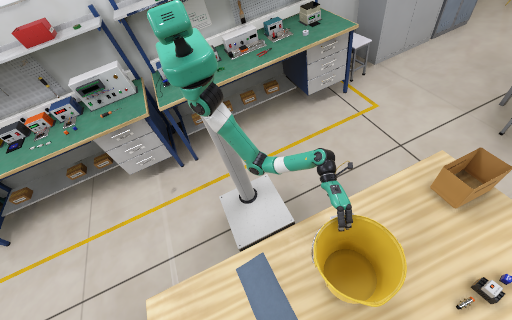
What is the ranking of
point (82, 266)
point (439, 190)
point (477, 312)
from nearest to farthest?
1. point (477, 312)
2. point (439, 190)
3. point (82, 266)

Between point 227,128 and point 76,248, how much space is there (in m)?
2.35

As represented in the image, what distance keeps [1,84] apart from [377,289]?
10.795 feet

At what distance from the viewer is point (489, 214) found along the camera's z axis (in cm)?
103.6

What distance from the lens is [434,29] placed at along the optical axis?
322.0cm

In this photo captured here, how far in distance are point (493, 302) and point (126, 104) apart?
9.013ft

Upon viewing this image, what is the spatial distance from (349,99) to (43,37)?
3.02 meters

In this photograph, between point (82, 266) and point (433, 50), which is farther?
point (433, 50)

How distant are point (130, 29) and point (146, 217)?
183.1 cm

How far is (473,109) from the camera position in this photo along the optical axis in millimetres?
2415

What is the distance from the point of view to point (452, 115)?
242.2 centimetres

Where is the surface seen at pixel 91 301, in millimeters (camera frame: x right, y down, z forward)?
(-1384, 1190, 1987)

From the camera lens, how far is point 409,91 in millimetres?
2763

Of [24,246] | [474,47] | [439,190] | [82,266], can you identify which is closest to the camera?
[439,190]

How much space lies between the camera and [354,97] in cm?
289.2

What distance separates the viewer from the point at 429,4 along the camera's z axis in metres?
2.88

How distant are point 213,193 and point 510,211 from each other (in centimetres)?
208.6

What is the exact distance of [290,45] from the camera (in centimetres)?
234.6

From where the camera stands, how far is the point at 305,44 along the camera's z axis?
7.537ft

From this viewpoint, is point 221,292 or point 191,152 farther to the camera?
point 191,152

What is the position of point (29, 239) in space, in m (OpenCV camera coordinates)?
(-2.439, 0.856, 2.544)

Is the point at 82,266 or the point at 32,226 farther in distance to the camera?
the point at 32,226

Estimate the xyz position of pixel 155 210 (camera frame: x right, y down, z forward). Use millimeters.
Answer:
(-1039, 522, 2441)
